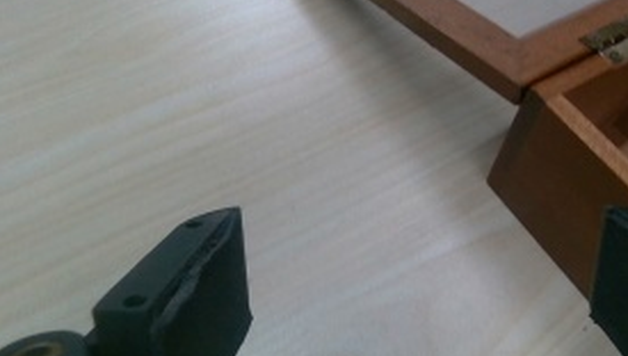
The distance between the lens and pixel (377,236) is 17.3 centimeters.
Looking at the brass hinge located at (620,39) and pixel (510,108), what sits nearer the lens is the brass hinge located at (620,39).
The camera sees pixel (613,265) at a depth of 8.5 centimeters.
In this image, the depth of pixel (608,49) is roughly 15.2 centimeters.
The estimated depth of pixel (613,306) from the camera is 8.4 centimeters.
From the lens, pixel (309,329) is about 15.7 centimeters away.
From the lens, pixel (441,85) is about 21.1 centimeters away.
distance from pixel (613,265) to the brass hinge located at (620,39) is roughly 10.4 centimeters
